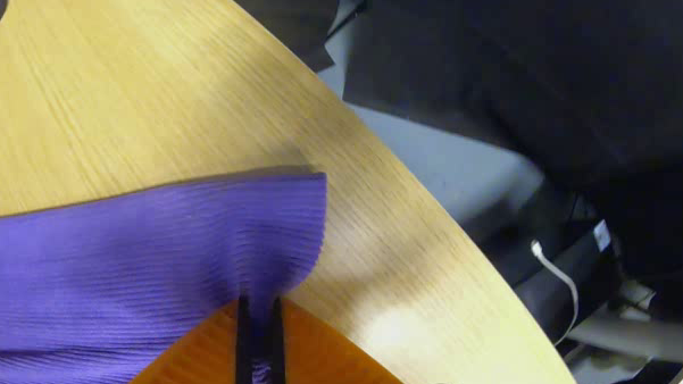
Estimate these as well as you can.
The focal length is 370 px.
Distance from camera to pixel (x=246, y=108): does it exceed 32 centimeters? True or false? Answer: False
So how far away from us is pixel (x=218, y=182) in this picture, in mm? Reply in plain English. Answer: From the lens, pixel (x=218, y=182) is about 146 millimeters away.
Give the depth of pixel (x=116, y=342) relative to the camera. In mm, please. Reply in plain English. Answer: The z-distance from the camera to pixel (x=116, y=342) is 131 millimeters.
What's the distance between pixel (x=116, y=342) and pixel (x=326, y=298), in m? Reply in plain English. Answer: Pixel (x=116, y=342) and pixel (x=326, y=298) are 0.099 meters apart.
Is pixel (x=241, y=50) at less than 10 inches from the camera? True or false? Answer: True
